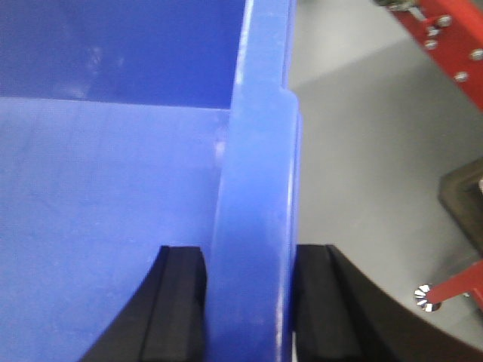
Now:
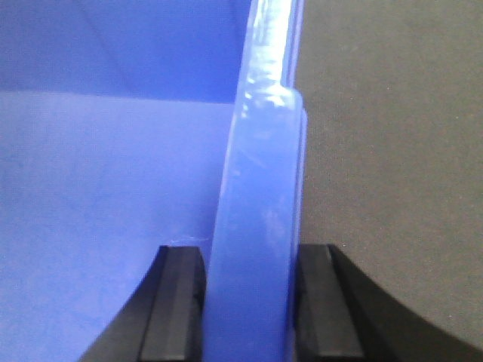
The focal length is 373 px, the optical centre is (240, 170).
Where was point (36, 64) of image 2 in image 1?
[17, 58]
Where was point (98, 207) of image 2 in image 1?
[88, 213]
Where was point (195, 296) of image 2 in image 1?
on the gripper
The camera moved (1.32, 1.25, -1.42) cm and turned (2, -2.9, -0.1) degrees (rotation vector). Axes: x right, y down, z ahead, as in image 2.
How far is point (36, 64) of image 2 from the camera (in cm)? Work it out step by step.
In image 1: (17, 58)
Lens distortion: small
Corrected for the turn = (17, 58) rotated by (-2, 2.9, 0.1) degrees = (44, 75)
Disparity in y = 75 − 64 = 11 px
Pixels from centre = 75 − 170 = -95 px
Depth = (focal length × move down − pixels from centre × move ahead) / disparity = (373 × 1.25 − (-95) × (-1.42)) / 11 = (466.25 − 134.9) / 11 = 331.35 / 11 = 30.1 cm
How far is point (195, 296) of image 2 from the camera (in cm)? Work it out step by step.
In image 1: it moves with the camera, so can't triangulate
Depth by eye ≈ 9.1 cm
